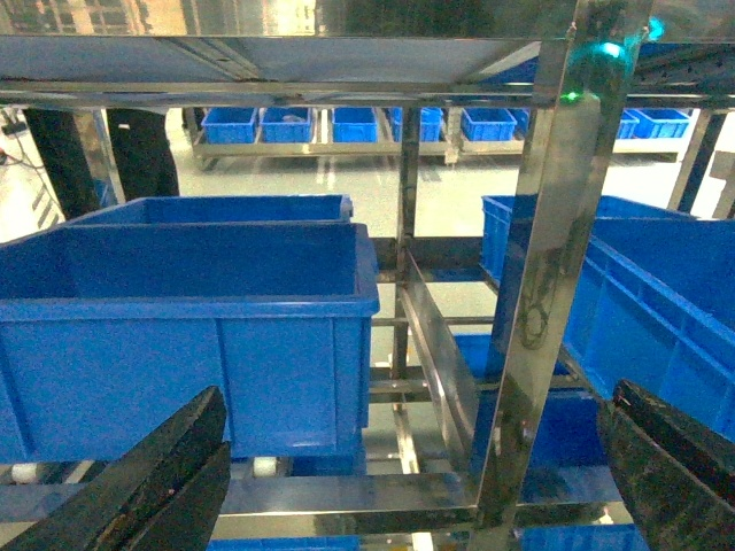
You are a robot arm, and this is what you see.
The straight-line distance between the gripper tips and the shelf post at (550, 230) is 22 cm.
